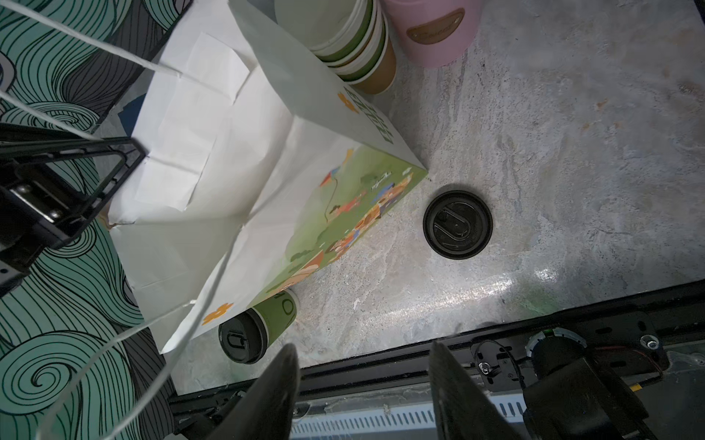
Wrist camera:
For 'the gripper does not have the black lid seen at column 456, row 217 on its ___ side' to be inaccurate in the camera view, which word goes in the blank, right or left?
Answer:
Right
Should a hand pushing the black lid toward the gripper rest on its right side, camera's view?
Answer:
Yes
